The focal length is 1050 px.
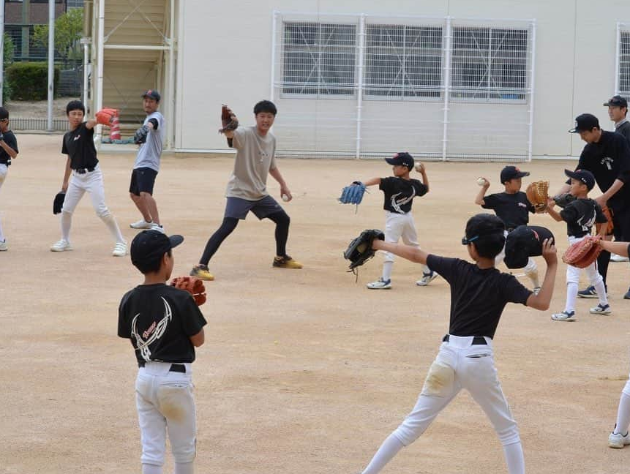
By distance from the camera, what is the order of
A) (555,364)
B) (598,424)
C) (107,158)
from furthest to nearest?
(107,158) > (555,364) > (598,424)

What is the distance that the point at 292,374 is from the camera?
8.00 metres

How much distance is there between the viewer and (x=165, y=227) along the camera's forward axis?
15770 millimetres

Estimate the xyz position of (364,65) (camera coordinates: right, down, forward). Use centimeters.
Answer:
(129, -453, 2774)

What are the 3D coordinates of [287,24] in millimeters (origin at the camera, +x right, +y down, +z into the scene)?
(-735, -5617, 27757)

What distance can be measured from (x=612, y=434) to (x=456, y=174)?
18966 millimetres

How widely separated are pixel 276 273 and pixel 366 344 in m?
3.53

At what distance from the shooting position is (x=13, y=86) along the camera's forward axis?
152ft

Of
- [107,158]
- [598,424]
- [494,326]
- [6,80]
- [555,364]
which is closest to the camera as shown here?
[494,326]

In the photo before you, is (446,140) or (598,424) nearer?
(598,424)

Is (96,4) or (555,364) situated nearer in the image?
(555,364)

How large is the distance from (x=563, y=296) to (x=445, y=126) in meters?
16.8

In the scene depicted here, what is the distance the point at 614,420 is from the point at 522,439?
0.83 m

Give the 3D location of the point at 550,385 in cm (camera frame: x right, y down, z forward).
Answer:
(178, 112, 791)

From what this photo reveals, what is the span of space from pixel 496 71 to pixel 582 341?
19.8 metres

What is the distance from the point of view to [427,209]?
61.1ft

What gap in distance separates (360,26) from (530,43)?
181 inches

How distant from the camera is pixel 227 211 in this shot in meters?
12.3

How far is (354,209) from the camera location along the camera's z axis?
59.8ft

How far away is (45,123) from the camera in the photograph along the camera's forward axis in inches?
1539

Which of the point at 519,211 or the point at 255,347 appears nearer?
the point at 255,347

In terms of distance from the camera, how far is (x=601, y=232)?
10.5 meters

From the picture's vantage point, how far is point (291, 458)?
6.17 m
